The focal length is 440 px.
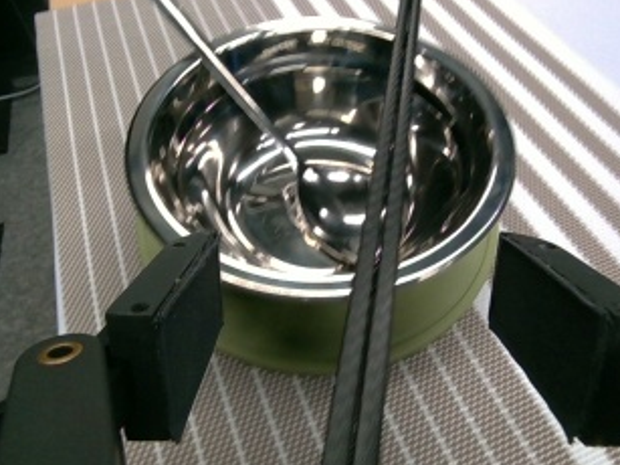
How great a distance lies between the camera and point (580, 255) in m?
0.185

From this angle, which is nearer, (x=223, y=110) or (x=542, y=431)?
(x=542, y=431)

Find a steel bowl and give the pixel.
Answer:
(316, 154)

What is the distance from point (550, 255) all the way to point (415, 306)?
0.260 feet

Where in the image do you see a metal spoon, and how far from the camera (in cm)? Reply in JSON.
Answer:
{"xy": [225, 79], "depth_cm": 18.1}

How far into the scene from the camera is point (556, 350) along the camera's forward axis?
7.5 cm

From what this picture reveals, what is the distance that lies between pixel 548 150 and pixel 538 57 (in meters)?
0.078

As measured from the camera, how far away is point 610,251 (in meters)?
0.186

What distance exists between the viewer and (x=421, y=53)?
18.4 cm

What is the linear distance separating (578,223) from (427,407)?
0.367ft

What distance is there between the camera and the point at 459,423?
5.86 inches

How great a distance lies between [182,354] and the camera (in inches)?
2.95

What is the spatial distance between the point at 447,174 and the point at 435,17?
163 millimetres

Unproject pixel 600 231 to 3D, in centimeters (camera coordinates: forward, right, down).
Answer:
(19.2, 13.0, 0.0)

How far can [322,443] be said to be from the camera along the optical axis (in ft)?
0.481

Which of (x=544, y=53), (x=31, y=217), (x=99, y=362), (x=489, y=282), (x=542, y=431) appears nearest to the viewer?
(x=99, y=362)

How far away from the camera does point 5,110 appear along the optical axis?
1246 mm

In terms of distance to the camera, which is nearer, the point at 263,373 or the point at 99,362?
the point at 99,362

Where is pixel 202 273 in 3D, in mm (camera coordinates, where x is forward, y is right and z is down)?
(86, -21, 8)
